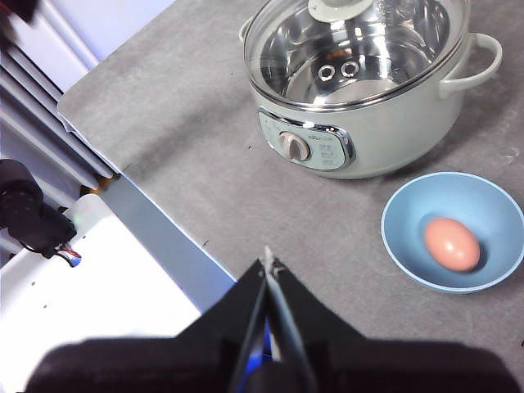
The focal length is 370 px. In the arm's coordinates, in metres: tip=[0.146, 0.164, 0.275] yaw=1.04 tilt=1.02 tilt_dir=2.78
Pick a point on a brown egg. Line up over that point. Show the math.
Brown egg: pixel (452, 243)
Spot straight below the gripper: (342, 389)
Gap right in the image ~ 0.122 m
Gap up in the image ~ 0.114 m
Image right, in the arm's axes = (cos(yaw), sin(yaw)) = (cos(1.04), sin(1.04)) = (0.506, 0.862)
Image up, in the arm's axes = (-sin(yaw), cos(yaw)) = (-0.862, 0.506)
Move = gap right * image right + gap up * image up = 0.122 * (0.506, 0.862) + 0.114 * (-0.862, 0.506) = (-0.037, 0.163) m
New position = tip + move = (0.146, 0.164) + (-0.037, 0.163) = (0.109, 0.327) m
Distance to move = sqrt((-0.037)**2 + 0.163**2) = 0.167 m
Lined up before the move (within 0.02 m)? 0.167 >= 0.02, so no
